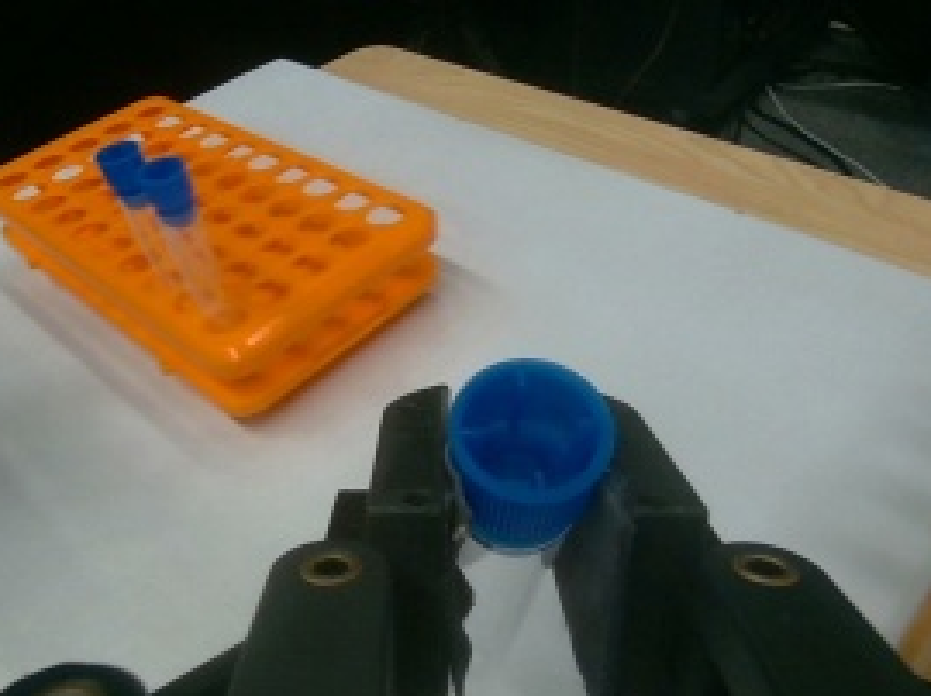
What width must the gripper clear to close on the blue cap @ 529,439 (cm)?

1.8

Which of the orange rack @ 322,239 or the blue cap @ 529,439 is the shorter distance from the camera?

blue cap

